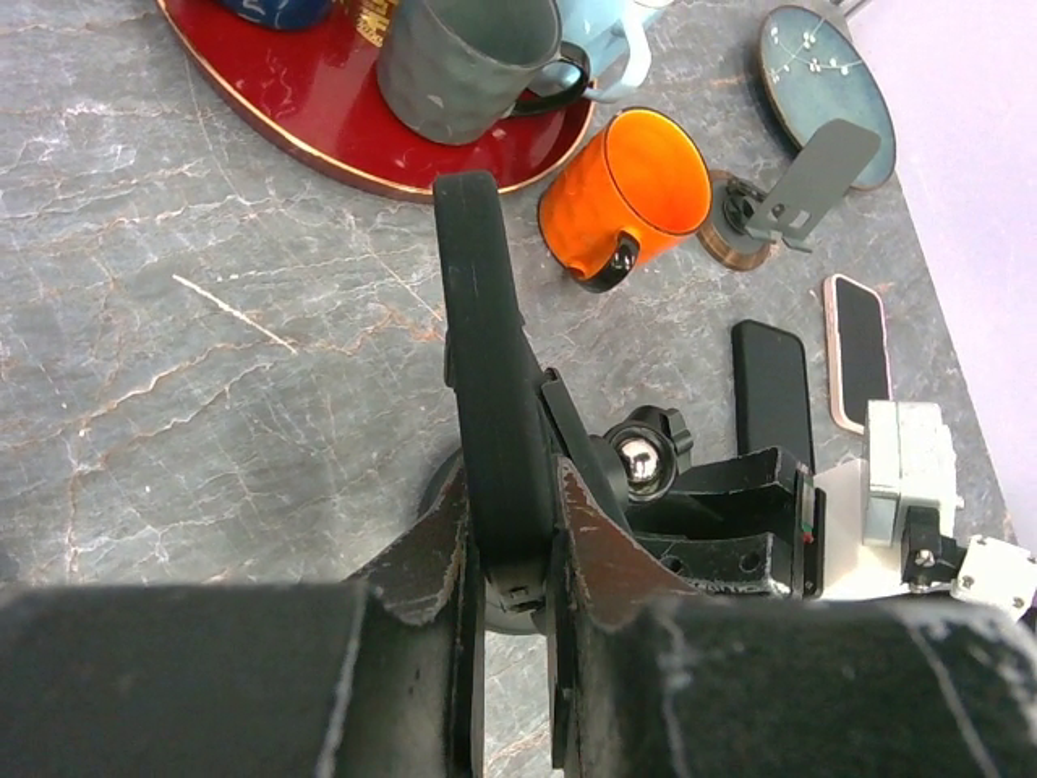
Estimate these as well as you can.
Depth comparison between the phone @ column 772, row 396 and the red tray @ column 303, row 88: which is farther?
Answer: The phone.
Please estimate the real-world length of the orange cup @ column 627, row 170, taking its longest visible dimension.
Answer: 11.7 centimeters.
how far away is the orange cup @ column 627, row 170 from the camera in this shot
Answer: 44.6 centimeters.
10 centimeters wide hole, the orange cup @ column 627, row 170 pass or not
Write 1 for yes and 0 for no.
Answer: 1
